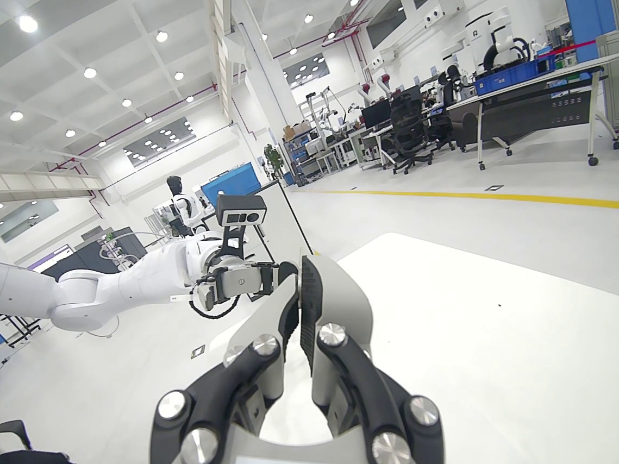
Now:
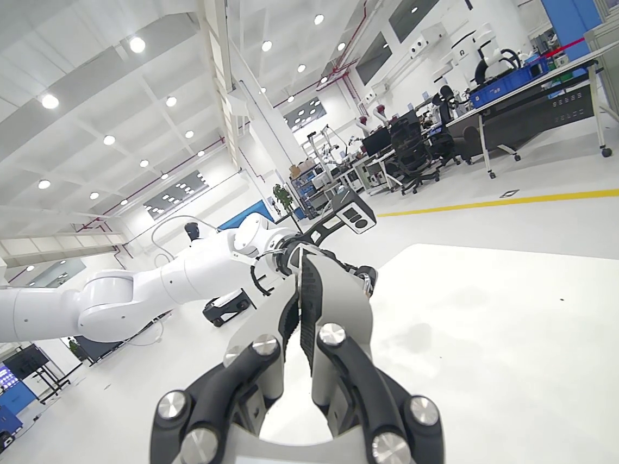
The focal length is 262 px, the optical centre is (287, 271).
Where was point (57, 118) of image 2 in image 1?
[35, 43]
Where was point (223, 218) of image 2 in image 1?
[208, 174]
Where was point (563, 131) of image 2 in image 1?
[557, 133]
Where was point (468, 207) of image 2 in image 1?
[453, 195]
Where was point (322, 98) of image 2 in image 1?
[327, 56]
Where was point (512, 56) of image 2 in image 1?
[523, 45]
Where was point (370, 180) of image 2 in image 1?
[365, 153]
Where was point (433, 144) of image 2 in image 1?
[432, 125]
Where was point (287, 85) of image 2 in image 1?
[291, 35]
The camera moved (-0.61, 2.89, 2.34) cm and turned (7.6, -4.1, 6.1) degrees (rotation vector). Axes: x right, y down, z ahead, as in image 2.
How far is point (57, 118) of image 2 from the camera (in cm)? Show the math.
In image 1: (35, 43)
Lens distortion: too large to triangulate
Depth ~ 315.2 cm
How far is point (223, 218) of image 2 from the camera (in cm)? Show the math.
In image 1: (208, 174)
Lens distortion: small
With the camera's turn undone = (208, 174) rotated by (-7.6, 4.1, -6.1) degrees = (223, 221)
Shift in y = 221 - 218 = 3 px, too small to triangulate
Depth ~ 669.1 cm
